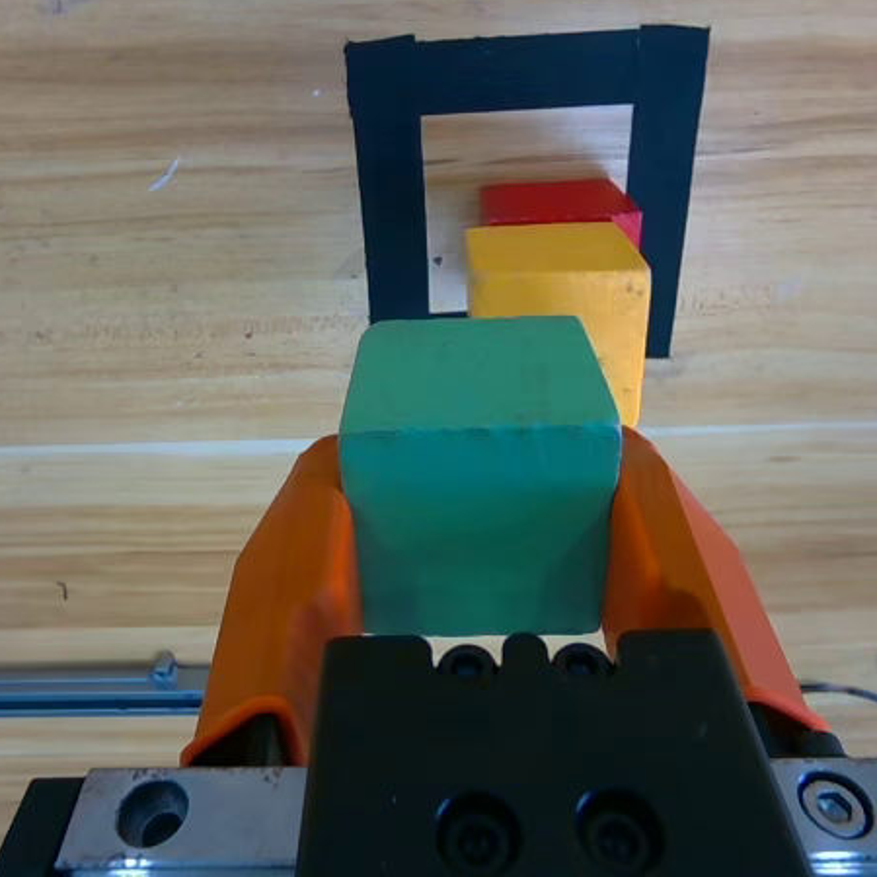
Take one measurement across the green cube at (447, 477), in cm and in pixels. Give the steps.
Real size: about 4.1 cm
Edge pixels: (342, 479), (618, 474)
Apparent size = sqrt((618 - 342)^2 + (479 - 474)^2) = 276 px
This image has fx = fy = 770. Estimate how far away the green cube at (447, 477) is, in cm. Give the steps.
Depth = focal length * real size / apparent size = 770 * 4.1 / 276 = 11.4 cm
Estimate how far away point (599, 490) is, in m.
0.114
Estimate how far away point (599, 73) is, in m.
0.219
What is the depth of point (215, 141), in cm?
22.9
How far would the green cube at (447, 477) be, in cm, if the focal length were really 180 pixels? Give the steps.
Depth = focal length * real size / apparent size = 180 * 4.1 / 276 = 2.7 cm
